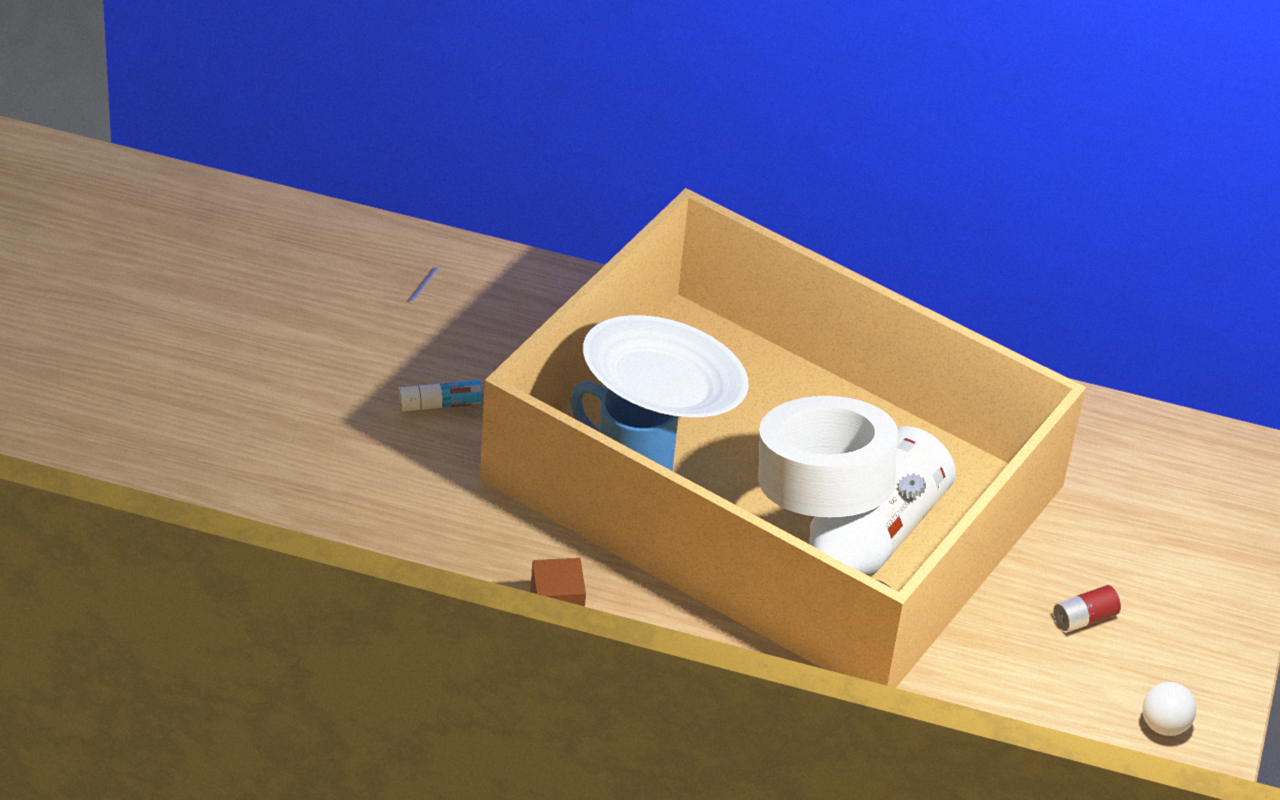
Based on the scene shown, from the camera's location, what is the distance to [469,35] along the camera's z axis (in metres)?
3.332

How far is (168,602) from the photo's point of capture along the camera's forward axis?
2.181m

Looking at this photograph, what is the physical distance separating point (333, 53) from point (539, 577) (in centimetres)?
88.7

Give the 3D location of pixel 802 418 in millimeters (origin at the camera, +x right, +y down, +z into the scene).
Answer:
(134, 15, 2758)

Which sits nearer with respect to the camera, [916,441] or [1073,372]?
[916,441]

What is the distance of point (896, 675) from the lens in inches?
105.50

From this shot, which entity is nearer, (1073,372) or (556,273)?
(556,273)

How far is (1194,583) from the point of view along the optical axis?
2799 mm

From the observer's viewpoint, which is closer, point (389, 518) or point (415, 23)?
point (389, 518)

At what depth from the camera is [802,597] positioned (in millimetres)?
2666

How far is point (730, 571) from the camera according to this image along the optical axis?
270.0cm

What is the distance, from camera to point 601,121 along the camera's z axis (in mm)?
3361

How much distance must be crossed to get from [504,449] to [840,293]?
32.9cm

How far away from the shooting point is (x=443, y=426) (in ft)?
9.404

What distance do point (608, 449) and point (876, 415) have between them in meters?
0.226

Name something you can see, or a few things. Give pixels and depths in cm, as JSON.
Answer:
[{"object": "battery", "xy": [440, 395], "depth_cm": 286.7}, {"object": "gear", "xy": [912, 485], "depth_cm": 274.8}]

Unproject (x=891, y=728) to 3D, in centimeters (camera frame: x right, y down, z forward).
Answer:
(15.5, 20.3, 206.7)

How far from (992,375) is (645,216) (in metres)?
0.693
